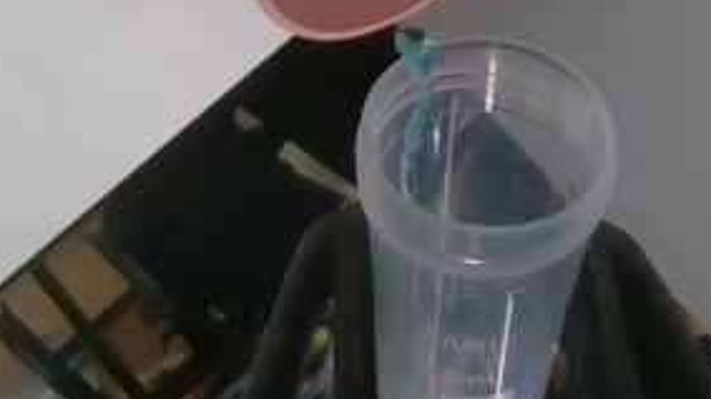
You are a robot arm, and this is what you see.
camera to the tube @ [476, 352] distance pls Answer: 11.4 cm, roughly.
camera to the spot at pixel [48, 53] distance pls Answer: 29.3 cm, roughly.
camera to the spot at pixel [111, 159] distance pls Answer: 37.0 cm, roughly.
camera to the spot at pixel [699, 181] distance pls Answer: 50.8 cm, roughly.
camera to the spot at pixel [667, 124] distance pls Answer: 50.5 cm, roughly.
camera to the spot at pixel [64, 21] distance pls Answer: 28.7 cm, roughly.
